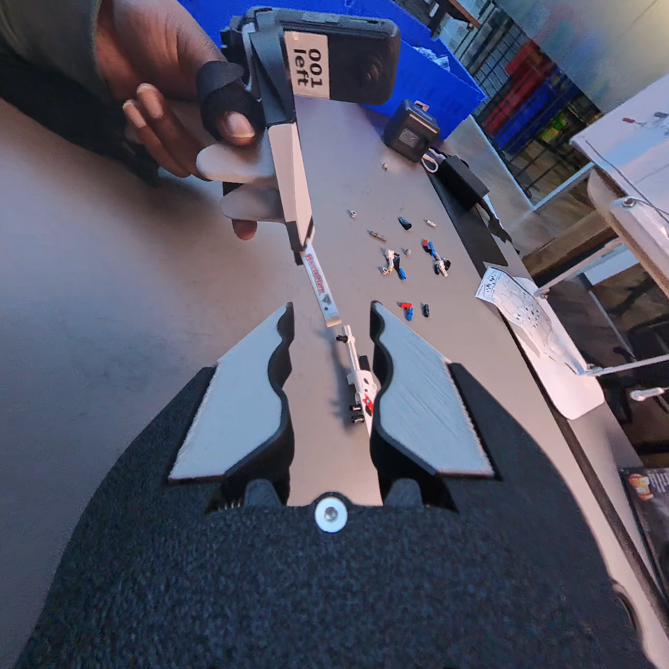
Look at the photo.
Query: I need to know if the spot at column 108, row 297 is closer than 42 cm to the camera. Reply YES or NO.
Result: YES
Query: How far does the camera sit from the spot at column 650, row 264 in centimeters? Roughly is fine.
Result: about 31 cm
Query: which of the spot at column 397, row 466 and the spot at column 194, row 635 does the camera see from farther away
Result: the spot at column 397, row 466
Query: For my depth test, please say which of the spot at column 538, row 141 and the spot at column 443, row 500 is the farther object.
Result: the spot at column 538, row 141
Query: How far is the spot at column 650, row 366 from me, looking through this camera in centimeters? Roughly is fine.
Result: about 165 cm
Query: What is the direct line distance between the spot at column 108, row 297 and the spot at column 538, row 141 in centimeters? Roughly is fine.
Result: about 543 cm
Query: Checking: how far is the spot at column 650, row 366 from the spot at column 194, row 635 in centimeters? Roughly is fine.
Result: about 248 cm
